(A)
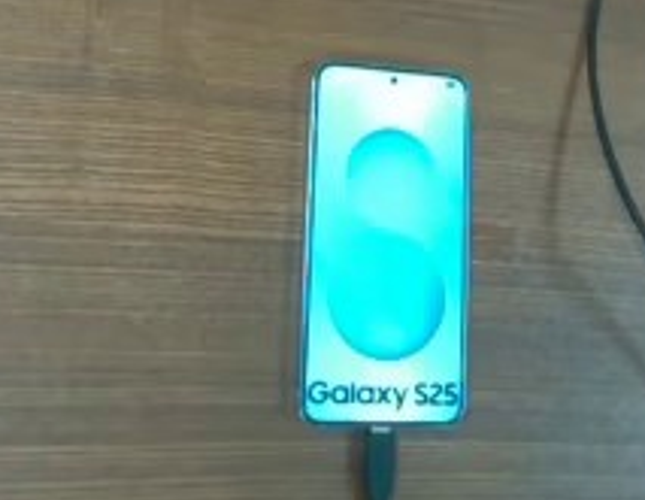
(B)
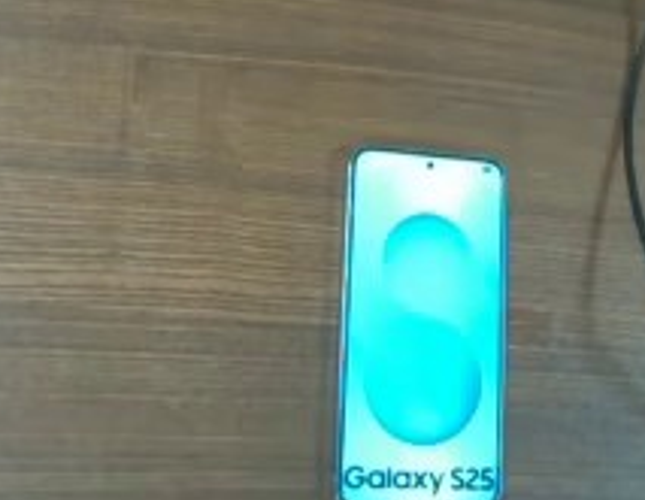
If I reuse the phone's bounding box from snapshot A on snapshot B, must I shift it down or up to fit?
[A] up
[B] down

B

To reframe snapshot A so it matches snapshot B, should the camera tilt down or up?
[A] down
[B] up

B

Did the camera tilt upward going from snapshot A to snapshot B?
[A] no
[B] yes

B

